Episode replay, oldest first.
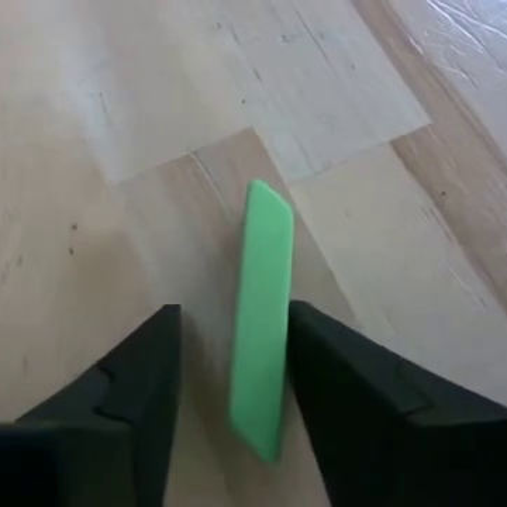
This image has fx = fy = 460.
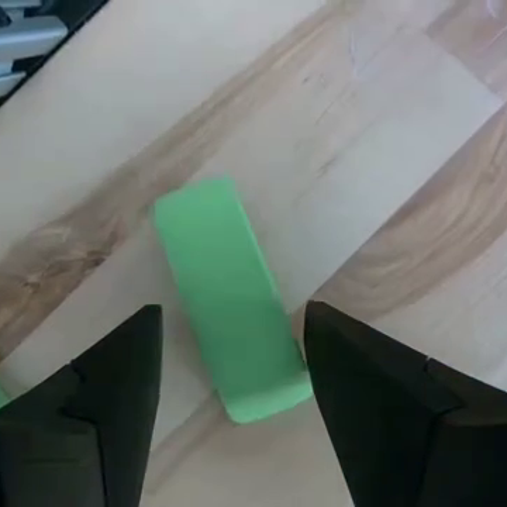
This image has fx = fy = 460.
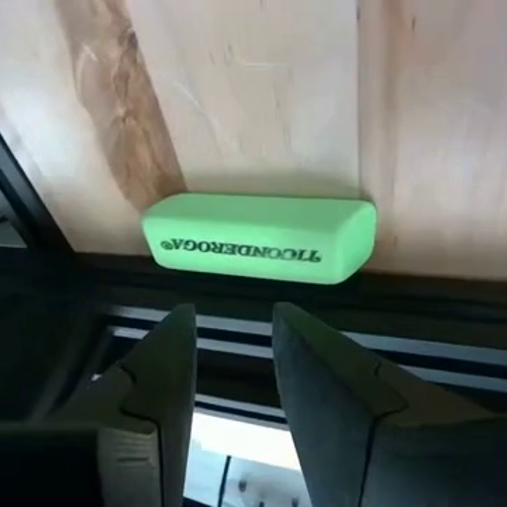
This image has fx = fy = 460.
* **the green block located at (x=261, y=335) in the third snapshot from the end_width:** 11mm
